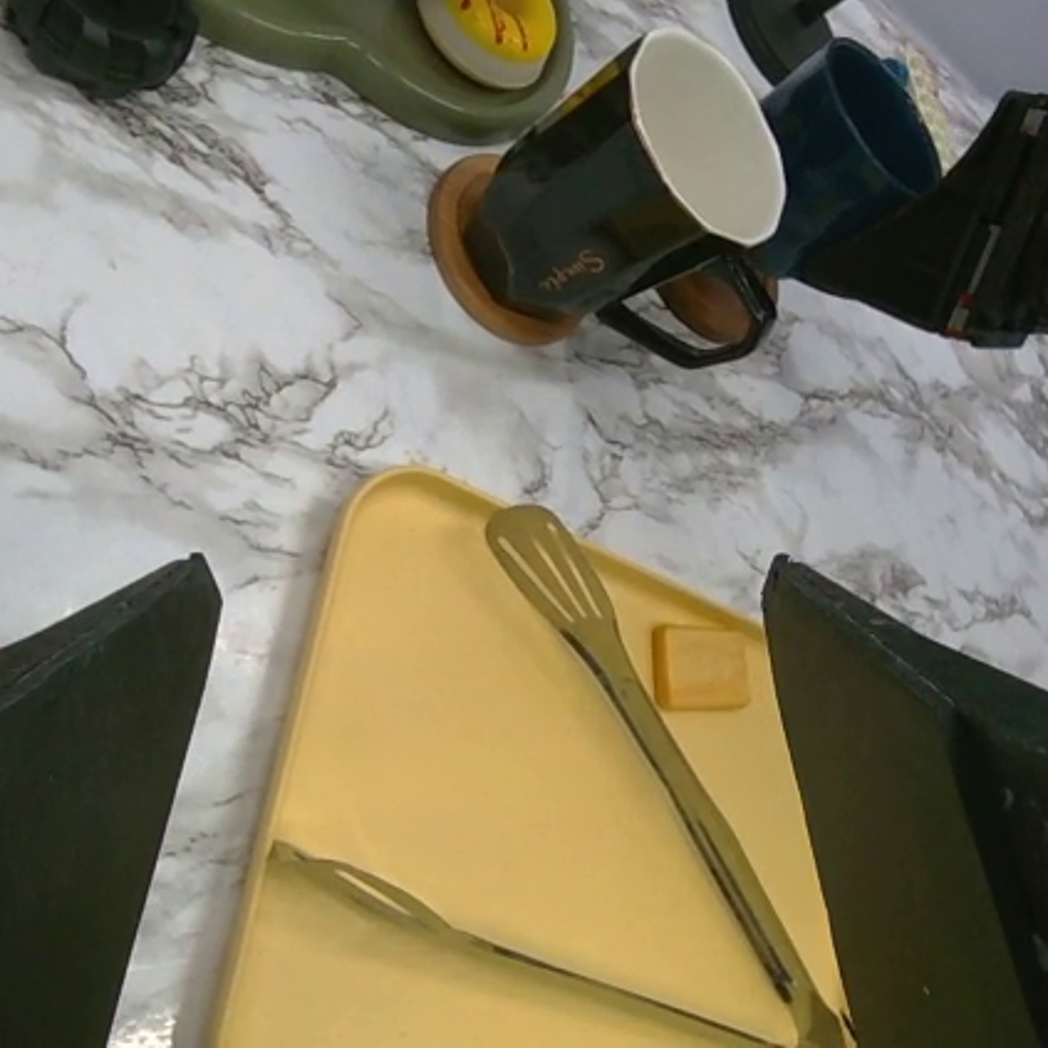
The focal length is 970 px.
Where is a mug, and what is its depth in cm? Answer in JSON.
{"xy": [652, 179], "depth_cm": 32.5}
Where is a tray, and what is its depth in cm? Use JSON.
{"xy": [454, 761], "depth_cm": 34.6}
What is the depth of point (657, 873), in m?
0.39
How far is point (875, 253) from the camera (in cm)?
44.2
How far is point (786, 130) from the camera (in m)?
0.45
